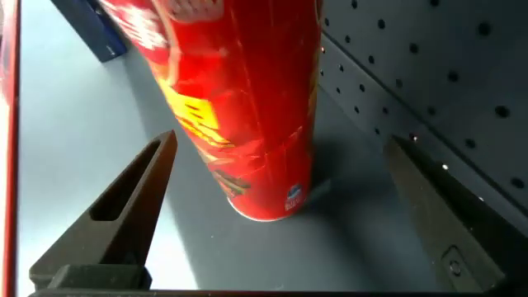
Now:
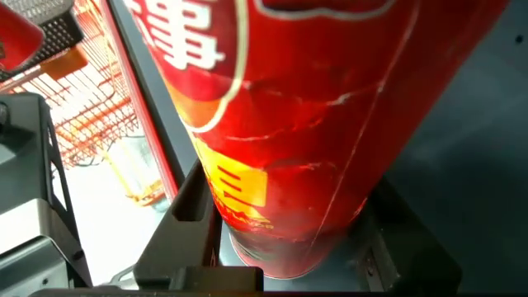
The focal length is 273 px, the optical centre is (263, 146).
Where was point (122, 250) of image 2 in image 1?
hidden
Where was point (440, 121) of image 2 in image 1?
hidden
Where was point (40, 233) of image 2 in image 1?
out of view
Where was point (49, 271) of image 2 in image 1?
out of view
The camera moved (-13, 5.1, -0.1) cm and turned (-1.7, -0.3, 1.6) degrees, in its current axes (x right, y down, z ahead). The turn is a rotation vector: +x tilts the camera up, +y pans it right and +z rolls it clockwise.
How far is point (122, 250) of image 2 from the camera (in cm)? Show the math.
Same point in image 1: hidden, so can't triangulate
Depth by eye: about 112.6 cm
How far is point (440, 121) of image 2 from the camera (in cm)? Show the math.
Same point in image 1: hidden, so can't triangulate
Depth by eye: about 22.3 cm
